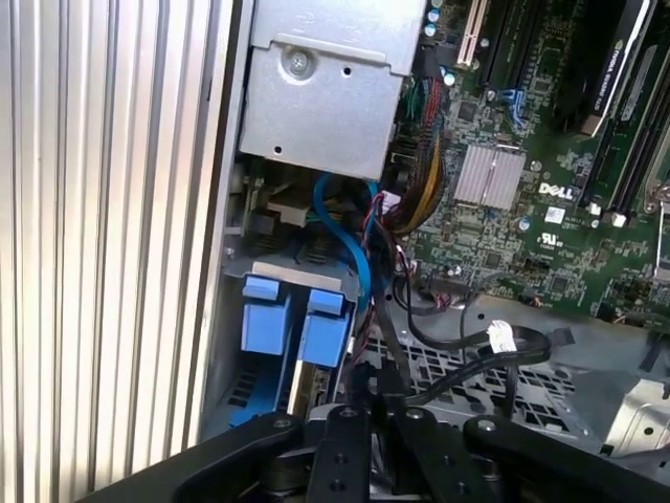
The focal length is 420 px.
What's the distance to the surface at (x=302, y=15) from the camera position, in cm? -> about 16.2 cm
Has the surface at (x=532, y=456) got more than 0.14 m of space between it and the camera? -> no
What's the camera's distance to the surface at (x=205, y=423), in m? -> about 0.241 m
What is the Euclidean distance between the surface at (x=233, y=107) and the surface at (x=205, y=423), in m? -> about 0.178 m
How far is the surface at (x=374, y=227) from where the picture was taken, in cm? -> about 25.1 cm
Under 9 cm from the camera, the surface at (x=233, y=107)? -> no
